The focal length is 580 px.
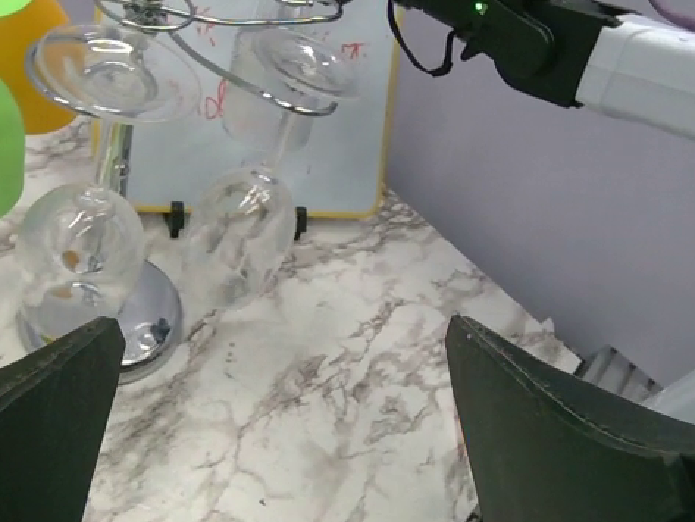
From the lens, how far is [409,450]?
0.577 metres

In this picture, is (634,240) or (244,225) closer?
(244,225)

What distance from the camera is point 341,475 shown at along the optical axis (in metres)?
0.531

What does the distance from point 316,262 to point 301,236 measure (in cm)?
4.3

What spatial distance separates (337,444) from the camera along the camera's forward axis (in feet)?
1.803

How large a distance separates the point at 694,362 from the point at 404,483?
16.51 inches

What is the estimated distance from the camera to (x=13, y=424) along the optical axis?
0.299 ft

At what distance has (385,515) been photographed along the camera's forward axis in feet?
1.715

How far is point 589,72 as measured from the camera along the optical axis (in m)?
0.366

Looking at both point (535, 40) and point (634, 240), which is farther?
point (634, 240)

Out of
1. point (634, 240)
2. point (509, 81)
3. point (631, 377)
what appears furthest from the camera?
point (631, 377)

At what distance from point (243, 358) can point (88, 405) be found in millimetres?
455

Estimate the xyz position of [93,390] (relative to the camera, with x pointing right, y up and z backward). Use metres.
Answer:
(-0.057, -0.029, -0.125)

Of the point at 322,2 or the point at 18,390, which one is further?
the point at 322,2

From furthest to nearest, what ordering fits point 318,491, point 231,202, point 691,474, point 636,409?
point 318,491, point 231,202, point 636,409, point 691,474

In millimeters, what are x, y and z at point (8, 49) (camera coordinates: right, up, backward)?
(-225, 140, -364)

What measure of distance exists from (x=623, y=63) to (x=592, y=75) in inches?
0.72

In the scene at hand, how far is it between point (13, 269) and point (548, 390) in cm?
56.4

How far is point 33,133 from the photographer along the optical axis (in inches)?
16.93

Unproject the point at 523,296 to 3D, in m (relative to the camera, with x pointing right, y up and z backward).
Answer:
(0.249, -0.050, -0.835)

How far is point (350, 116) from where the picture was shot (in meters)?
0.702

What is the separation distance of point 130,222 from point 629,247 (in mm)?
611

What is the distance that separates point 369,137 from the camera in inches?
28.34
